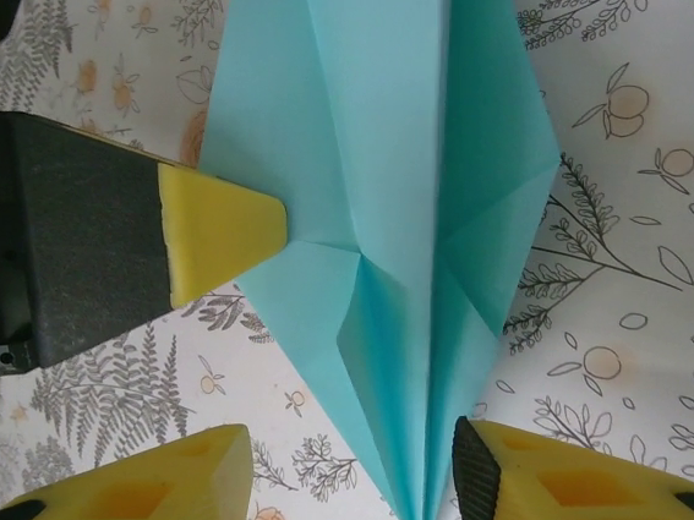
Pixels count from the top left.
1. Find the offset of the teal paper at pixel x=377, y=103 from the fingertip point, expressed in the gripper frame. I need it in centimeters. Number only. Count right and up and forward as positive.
(0.6, 5.6, 6.0)
